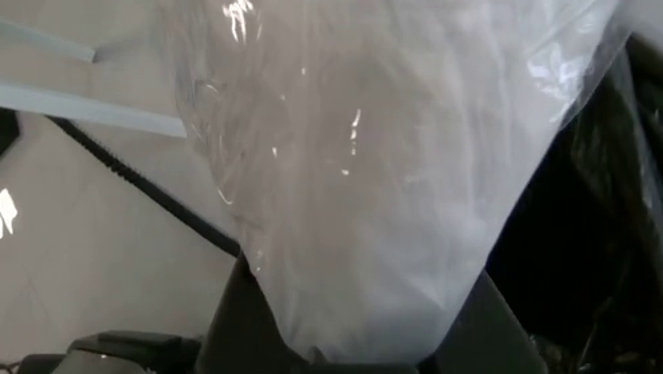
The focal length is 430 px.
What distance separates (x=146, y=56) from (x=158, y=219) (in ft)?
1.002

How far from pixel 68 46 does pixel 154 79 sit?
0.245 m

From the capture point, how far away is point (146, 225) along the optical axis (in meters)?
0.775

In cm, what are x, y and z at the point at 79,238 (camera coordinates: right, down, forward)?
(-51.9, 10.6, 86.4)

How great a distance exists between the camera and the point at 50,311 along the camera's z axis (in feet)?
2.948

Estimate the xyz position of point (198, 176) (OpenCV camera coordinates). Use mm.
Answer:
(-228, -17, 730)

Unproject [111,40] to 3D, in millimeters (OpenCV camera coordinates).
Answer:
(-437, -291, 829)

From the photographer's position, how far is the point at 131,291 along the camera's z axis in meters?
0.783

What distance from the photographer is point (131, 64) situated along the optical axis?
0.798 meters

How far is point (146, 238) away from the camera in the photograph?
77.3 centimetres

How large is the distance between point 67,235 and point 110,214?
0.149m

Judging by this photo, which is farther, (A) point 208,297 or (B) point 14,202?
(B) point 14,202

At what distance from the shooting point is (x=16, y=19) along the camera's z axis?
1.016 meters

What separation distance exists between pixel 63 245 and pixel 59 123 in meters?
0.271

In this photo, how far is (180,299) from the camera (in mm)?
725

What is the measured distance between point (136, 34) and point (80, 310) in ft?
1.838

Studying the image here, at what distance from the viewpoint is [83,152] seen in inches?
34.48

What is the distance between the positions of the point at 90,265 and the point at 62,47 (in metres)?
0.449

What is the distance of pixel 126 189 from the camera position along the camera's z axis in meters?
0.806
